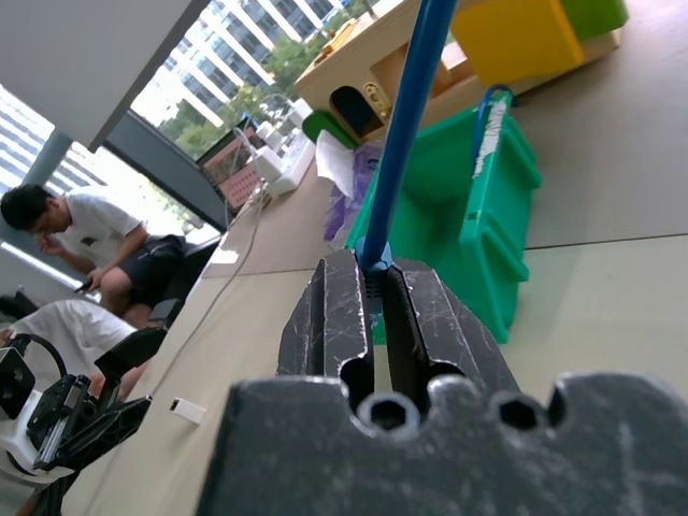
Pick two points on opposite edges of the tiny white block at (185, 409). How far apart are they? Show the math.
Real span ≈ 3.9 cm
Opposite edges: (172, 403), (203, 418)
Span in pixels = √((203 − 172)² + (418 − 403)²) = 34 px
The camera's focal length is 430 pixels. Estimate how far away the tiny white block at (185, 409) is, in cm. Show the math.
Depth = focal length × real span ÷ span in pixels = 430 × 3.9 ÷ 34 = 49.3 cm
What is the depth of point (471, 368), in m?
0.064
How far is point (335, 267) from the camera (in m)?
0.085
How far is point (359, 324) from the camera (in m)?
0.068
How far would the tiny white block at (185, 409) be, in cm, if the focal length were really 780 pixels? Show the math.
Depth = focal length × real span ÷ span in pixels = 780 × 3.9 ÷ 34 = 89.5 cm
